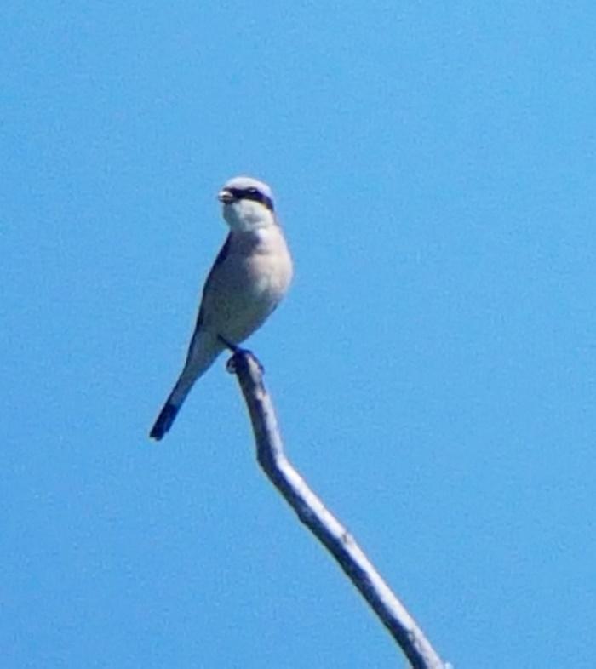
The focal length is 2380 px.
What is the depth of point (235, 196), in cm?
141.4
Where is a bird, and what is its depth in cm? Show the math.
Location: (236, 286)
Endpoints: (159, 439), (269, 189)
Apparent size = √((269 - 159)² + (439 - 189)²) = 273 px
Real size ≈ 16.3 cm
Distance from the camera = focal length · real size / apparent size = 2380 · 16.3 / 273 = 142.1 cm
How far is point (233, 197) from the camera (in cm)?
141.5
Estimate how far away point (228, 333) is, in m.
1.424
